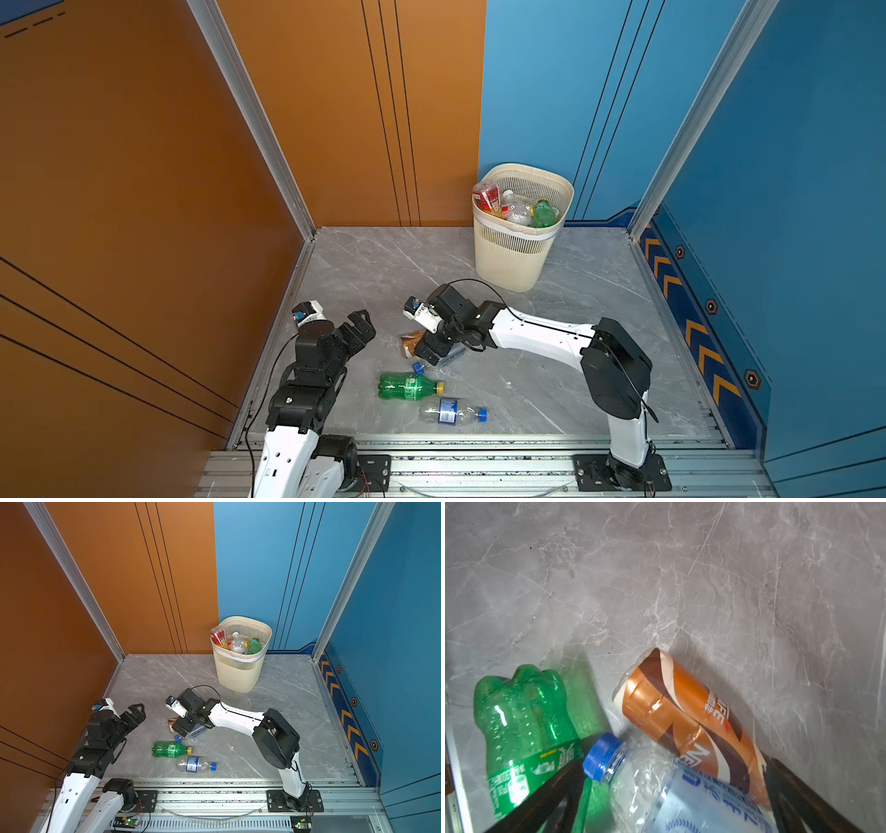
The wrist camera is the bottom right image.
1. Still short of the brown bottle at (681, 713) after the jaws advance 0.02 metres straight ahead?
yes
